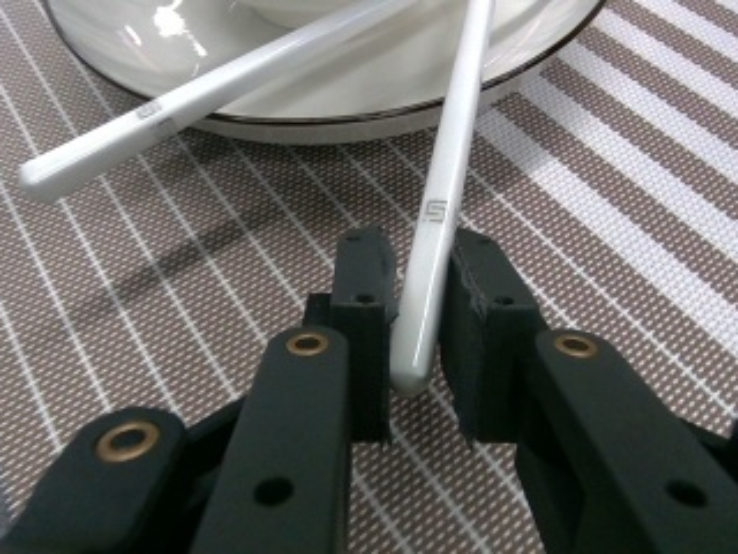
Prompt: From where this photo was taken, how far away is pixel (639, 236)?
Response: Around 0.13 m.

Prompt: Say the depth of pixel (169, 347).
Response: Around 0.12 m.

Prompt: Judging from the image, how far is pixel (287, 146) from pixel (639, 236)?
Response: Around 0.11 m.

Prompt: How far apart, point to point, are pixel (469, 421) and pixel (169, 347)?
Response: Around 0.08 m.

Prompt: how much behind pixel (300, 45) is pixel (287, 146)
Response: Around 0.03 m.

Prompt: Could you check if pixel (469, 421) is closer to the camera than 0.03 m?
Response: No.

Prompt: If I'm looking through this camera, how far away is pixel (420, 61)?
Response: Around 0.17 m.

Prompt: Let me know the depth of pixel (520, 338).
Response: Around 0.08 m.

